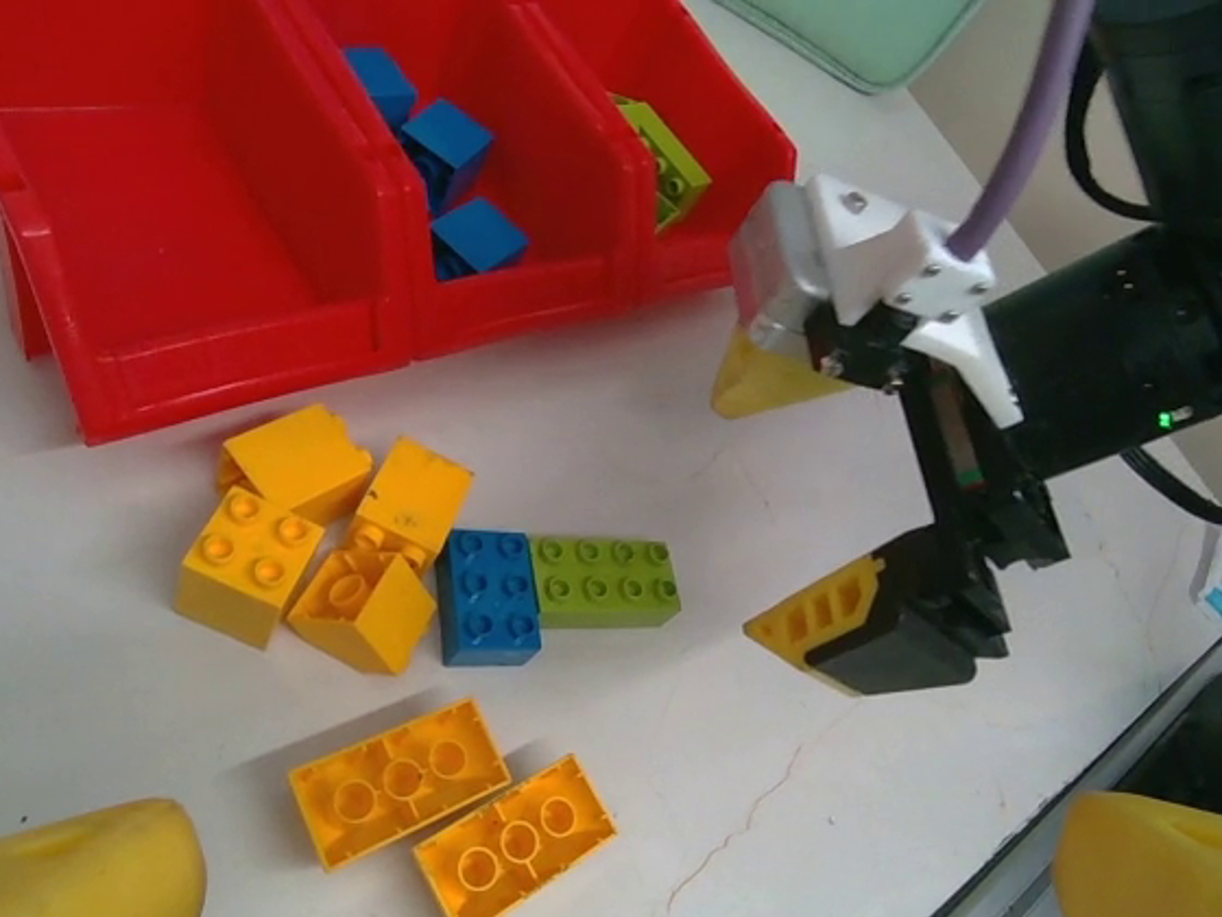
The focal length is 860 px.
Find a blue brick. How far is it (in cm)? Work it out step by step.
Pixel: (385, 75)
Endpoints: (362, 48), (408, 117)
Size in pixels = sqrt((408 - 362)**2 + (117 - 48)**2) = 83 px
Actual size ~ 3.7 cm
Distance from the camera = focal length * actual size / size in pixels = 860 * 3.7 / 83 = 38.3 cm
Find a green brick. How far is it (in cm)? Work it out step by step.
Pixel: (598, 584)
Endpoints: (605, 540), (605, 627)
Size in pixels = 627 - 540 = 87 px
Actual size ~ 3.5 cm
Distance from the camera = focal length * actual size / size in pixels = 860 * 3.5 / 87 = 34.6 cm
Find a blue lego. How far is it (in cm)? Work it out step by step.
Pixel: (487, 599)
Endpoints: (481, 531), (493, 664)
Size in pixels = sqrt((493 - 481)**2 + (664 - 531)**2) = 134 px
Actual size ~ 4.9 cm
Distance from the camera = focal length * actual size / size in pixels = 860 * 4.9 / 134 = 31.4 cm
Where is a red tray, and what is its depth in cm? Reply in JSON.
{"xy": [206, 197], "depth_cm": 36.0}
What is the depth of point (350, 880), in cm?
26.5
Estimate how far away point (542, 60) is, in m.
0.39
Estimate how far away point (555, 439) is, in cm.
38.4
